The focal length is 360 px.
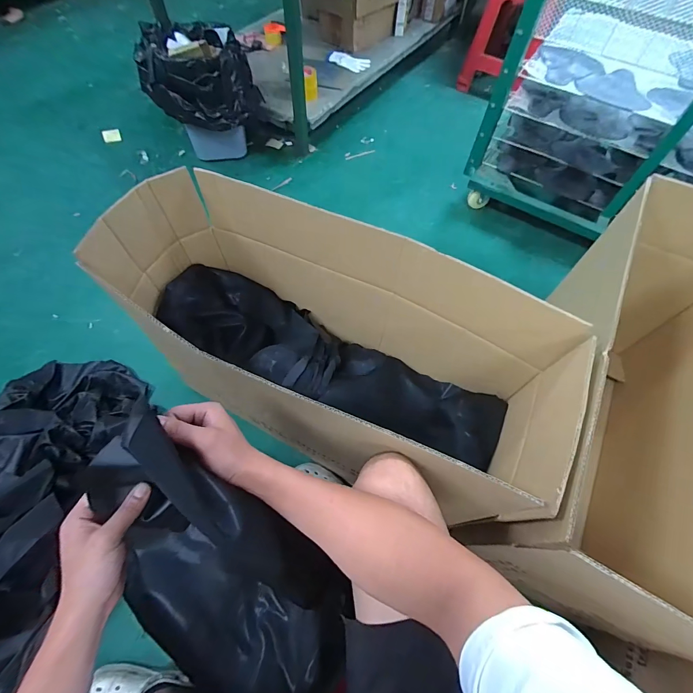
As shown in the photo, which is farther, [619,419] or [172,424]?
[619,419]

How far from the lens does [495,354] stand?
2.526ft

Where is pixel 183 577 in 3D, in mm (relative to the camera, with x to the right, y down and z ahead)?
(-280, 395, 610)

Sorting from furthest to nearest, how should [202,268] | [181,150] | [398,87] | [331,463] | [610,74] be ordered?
1. [398,87]
2. [181,150]
3. [610,74]
4. [202,268]
5. [331,463]

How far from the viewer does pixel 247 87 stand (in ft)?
4.312

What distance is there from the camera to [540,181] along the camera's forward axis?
4.464ft

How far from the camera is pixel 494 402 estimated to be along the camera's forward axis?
0.794 meters

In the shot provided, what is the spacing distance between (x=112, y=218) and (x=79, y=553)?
1.790ft

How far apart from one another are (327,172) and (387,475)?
139.1 centimetres

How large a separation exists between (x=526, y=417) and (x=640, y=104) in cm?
109.0

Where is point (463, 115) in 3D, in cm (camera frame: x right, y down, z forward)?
(60.4, -119.7, 184.3)

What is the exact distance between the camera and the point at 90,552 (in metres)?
0.368

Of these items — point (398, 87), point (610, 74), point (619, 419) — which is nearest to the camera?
point (619, 419)

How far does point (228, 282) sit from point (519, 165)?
120.8cm

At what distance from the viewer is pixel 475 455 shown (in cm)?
72.2

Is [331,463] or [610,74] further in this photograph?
[610,74]

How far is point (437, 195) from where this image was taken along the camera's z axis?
1.459m

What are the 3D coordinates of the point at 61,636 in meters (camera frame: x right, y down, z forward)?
(-0.262, 0.267, 0.328)

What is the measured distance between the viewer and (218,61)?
1.185 meters

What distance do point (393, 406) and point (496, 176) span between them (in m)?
1.040

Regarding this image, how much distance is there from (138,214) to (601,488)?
1248 millimetres

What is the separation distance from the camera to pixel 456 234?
138.7cm

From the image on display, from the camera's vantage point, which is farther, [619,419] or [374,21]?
[374,21]
